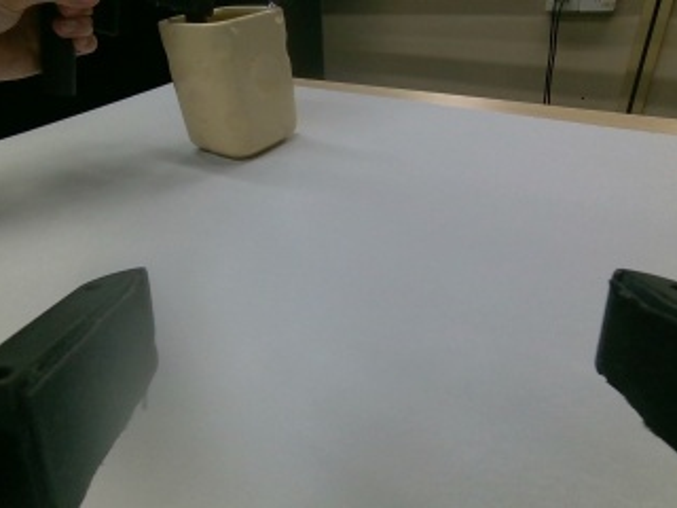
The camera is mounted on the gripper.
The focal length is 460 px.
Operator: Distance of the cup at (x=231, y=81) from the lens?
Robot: 35.3 cm
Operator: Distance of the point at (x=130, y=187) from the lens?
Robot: 37.1 cm
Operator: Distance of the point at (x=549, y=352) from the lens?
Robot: 19.3 cm
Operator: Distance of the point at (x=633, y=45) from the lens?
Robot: 121.7 cm
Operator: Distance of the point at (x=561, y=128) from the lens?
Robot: 38.9 cm
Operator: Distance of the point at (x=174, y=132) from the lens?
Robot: 47.3 cm
